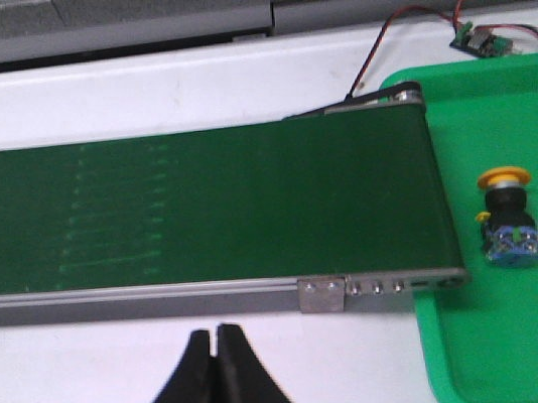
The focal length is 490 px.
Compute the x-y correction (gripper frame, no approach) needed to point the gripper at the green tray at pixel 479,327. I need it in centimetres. Right: 19.3 cm, down: 12.7 cm
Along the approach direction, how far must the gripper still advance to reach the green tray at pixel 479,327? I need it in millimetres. Approx. 225 mm
